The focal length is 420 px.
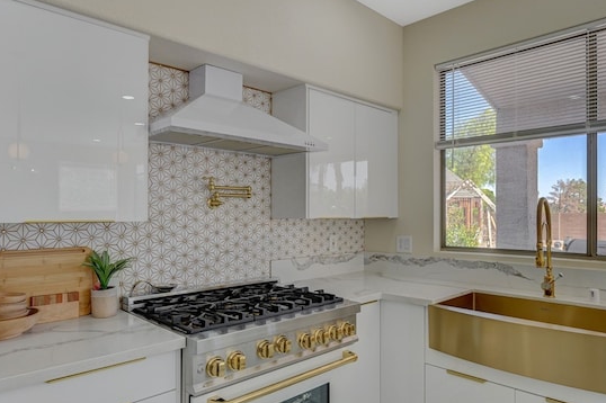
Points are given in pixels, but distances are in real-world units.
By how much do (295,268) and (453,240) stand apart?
1106 mm

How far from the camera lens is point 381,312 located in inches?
93.6

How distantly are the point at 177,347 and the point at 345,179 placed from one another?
1.48m

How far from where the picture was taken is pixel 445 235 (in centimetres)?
290

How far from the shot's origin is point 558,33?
2.36 meters

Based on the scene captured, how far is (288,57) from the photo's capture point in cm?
227

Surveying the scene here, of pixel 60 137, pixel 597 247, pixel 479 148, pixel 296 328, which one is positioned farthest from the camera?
pixel 479 148

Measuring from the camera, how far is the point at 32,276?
1.73m

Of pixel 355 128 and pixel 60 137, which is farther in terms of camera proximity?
pixel 355 128

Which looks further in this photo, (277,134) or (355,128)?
(355,128)

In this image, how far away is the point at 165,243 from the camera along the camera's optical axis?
2142mm

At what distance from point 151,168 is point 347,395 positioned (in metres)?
1.51

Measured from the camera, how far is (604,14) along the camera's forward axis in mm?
2194

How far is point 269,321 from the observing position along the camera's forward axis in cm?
177

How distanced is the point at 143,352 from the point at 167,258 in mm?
783

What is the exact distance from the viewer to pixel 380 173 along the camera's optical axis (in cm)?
289

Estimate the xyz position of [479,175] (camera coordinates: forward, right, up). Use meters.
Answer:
(2.74, 1.16, 0.17)

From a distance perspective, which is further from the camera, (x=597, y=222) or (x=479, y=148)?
(x=479, y=148)

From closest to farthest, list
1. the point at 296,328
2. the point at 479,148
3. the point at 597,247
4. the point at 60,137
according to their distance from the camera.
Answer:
the point at 60,137 → the point at 296,328 → the point at 597,247 → the point at 479,148

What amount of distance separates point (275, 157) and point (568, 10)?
184cm

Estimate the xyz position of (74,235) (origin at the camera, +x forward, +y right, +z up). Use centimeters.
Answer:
(186, -100, -15)

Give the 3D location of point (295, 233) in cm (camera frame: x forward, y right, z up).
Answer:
(278, -5, -21)

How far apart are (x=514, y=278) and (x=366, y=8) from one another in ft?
6.39
